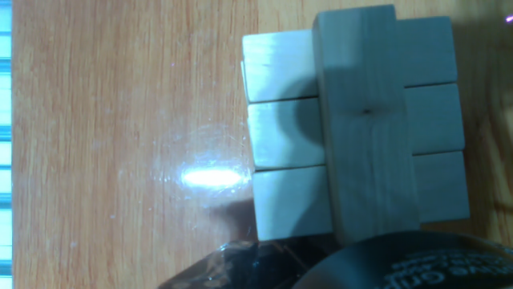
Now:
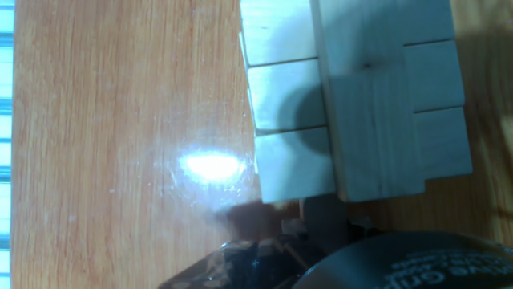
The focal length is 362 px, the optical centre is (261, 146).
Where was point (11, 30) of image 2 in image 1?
[9, 56]
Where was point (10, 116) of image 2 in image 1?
[9, 143]
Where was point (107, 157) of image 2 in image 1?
[108, 183]
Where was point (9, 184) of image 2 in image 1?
[10, 211]
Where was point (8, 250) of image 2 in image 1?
[10, 277]
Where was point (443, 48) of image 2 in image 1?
[442, 90]
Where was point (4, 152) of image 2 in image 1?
[4, 179]
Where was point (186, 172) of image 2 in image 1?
[187, 195]
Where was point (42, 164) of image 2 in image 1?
[42, 190]
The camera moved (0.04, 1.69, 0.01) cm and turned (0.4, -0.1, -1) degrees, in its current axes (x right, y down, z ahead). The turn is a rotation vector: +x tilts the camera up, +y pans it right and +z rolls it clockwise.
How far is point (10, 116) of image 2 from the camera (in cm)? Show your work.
Match in image 1: (9, 143)
Lens distortion: small
With the camera's turn undone = (9, 143) rotated by (-0.4, 0.1, 1) degrees = (10, 141)
Parallax in y = 141 - 116 = 25 px
Pixels from centre = 141 - 146 = -5 px
Depth = (focal length · move down - pixels from centre · move ahead) / parallax = (362 · 1.69 - (-5) · 0.01) / 25 = (611.78 - (-0.05)) / 25 = 611.83 / 25 = 24.5 cm
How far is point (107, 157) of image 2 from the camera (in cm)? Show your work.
Match in image 1: (108, 183)
Lens distortion: small
With the camera's turn undone = (108, 183) rotated by (-0.4, 0.1, 1) degrees = (108, 183)
Parallax in y = 183 - 157 = 26 px
Pixels from centre = 183 - 146 = 37 px
Depth = (focal length · move down - pixels from centre · move ahead) / parallax = (362 · 1.69 - 37 · 0.01) / 26 = (611.78 - 0.37) / 26 = 611.41 / 26 = 23.5 cm
